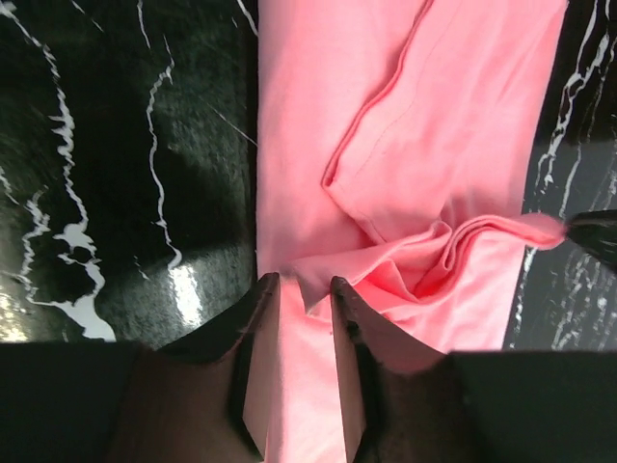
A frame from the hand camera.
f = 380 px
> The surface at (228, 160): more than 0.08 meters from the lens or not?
Yes
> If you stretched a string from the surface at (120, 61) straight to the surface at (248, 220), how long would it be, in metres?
About 0.075 meters
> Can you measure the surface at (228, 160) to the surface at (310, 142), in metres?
About 0.034 meters
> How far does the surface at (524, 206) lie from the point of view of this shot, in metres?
About 0.286 meters
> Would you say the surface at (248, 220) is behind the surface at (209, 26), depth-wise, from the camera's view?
Yes
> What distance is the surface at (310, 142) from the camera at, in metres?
About 0.155 meters
